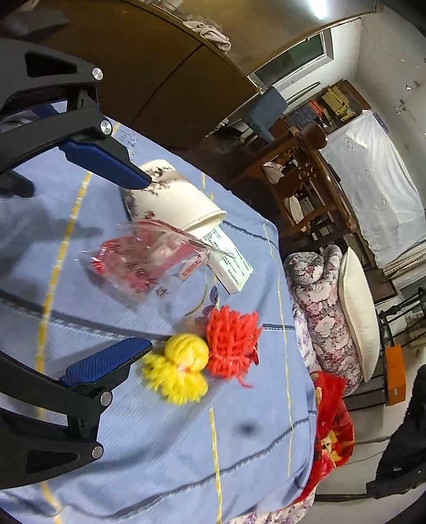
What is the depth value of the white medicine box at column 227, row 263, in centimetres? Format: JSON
{"answer_cm": 23}

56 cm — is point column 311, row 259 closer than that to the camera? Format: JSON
{"answer": false}

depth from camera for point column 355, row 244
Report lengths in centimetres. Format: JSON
{"answer_cm": 253}

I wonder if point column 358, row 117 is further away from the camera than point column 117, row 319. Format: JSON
{"answer": true}

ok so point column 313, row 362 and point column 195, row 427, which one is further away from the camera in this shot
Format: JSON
{"answer": "point column 313, row 362"}

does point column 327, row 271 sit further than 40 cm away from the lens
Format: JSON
{"answer": true}

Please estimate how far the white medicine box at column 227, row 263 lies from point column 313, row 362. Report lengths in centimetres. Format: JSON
{"answer_cm": 84}

